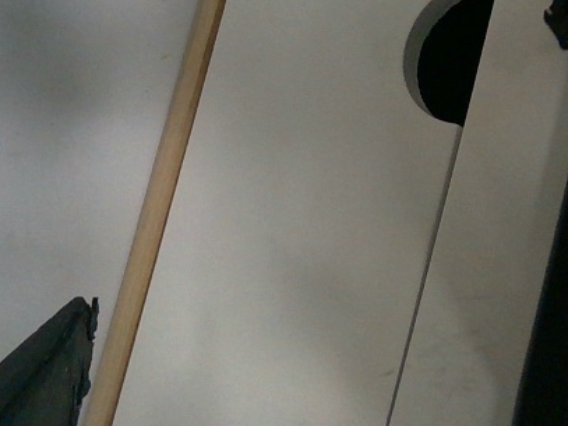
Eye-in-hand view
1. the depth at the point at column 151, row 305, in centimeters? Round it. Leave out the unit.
21
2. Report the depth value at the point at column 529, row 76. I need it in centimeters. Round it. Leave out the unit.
13
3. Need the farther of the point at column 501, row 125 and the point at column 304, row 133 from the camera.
point at column 304, row 133
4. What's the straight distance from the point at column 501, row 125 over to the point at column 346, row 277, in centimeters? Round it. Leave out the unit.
6
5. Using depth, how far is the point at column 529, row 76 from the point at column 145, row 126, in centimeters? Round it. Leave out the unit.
14
